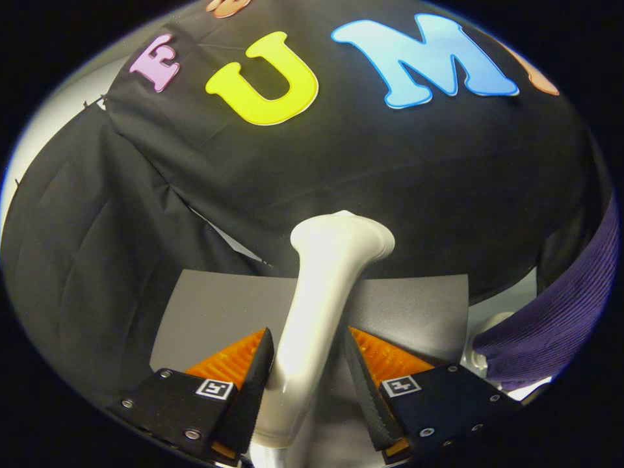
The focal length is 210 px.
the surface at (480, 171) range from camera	36 centimetres
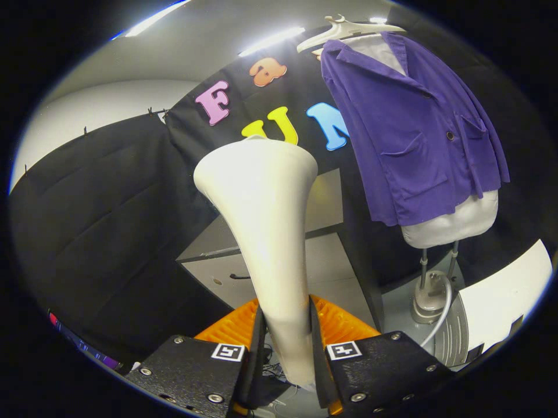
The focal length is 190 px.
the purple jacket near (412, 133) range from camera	30 centimetres
